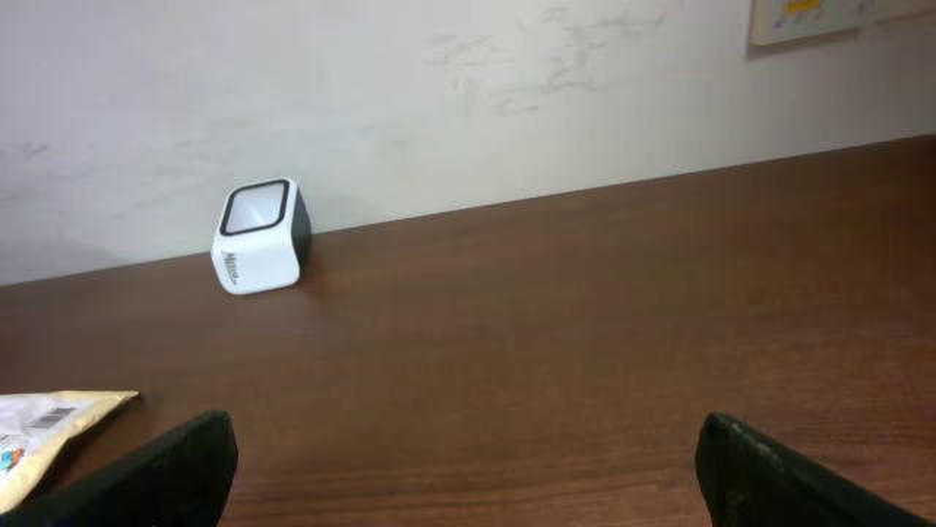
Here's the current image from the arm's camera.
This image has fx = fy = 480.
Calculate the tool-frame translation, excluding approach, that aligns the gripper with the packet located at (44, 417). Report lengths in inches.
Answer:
left 11.8 in and down 6.6 in
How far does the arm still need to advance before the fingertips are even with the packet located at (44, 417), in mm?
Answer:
183 mm
